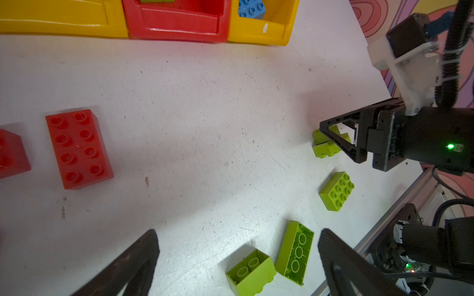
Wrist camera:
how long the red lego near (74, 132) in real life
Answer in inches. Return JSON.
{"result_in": 2.6}
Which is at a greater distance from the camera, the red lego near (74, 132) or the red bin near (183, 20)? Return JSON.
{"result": "red bin"}
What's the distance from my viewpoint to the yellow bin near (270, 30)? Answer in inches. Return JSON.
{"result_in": 10.4}
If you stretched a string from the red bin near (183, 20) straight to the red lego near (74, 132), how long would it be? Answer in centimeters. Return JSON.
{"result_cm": 16.1}
